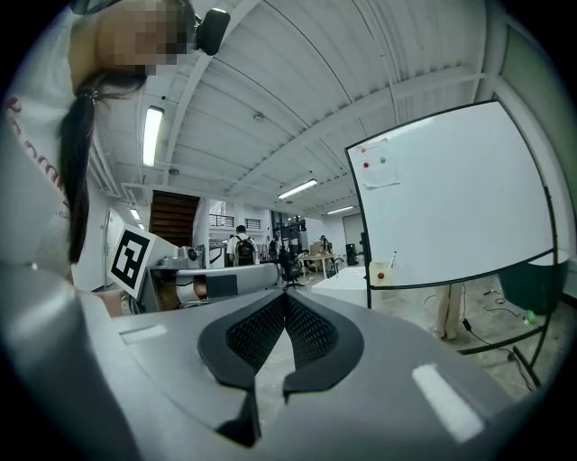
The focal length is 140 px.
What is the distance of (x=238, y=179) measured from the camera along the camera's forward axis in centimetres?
291.9

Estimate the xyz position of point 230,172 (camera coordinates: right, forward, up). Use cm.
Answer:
(-121.9, 258.2, 114.5)

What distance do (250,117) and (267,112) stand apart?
0.24m

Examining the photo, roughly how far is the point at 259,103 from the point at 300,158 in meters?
1.30

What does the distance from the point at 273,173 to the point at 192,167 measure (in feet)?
5.44

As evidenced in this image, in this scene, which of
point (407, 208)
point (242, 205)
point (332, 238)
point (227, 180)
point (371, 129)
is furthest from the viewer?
point (332, 238)

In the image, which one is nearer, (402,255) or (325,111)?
(402,255)

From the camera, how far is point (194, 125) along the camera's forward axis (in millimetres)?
1345

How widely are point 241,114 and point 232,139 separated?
1.526ft

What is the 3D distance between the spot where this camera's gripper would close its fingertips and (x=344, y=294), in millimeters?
1566

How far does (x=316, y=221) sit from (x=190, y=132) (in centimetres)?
396.7

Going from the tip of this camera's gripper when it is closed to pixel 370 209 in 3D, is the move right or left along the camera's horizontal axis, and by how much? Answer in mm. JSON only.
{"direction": "right", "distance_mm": 441}

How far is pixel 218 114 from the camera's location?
1306 mm

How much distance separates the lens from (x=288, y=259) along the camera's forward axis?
3198mm

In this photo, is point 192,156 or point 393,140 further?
point 192,156

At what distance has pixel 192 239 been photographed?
11.736 ft

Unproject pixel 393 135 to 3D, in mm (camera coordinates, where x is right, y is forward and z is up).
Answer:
(576, 555, 509)

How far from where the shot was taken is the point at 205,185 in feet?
9.11

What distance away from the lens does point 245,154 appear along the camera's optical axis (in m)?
2.16

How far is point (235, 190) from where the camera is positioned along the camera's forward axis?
3137 millimetres

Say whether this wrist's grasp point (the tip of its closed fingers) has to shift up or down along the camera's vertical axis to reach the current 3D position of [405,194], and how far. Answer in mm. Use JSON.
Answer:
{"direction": "up", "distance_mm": 218}

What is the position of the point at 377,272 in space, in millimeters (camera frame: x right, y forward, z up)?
(408, 550, -209)

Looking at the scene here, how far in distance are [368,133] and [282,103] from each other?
57.92 inches

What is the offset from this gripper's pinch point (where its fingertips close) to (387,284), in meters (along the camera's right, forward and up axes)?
(0.459, 0.415, -0.213)

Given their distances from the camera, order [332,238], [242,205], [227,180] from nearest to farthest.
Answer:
[227,180] < [242,205] < [332,238]

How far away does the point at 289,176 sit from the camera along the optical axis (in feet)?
10.14

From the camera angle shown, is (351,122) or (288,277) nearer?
(351,122)
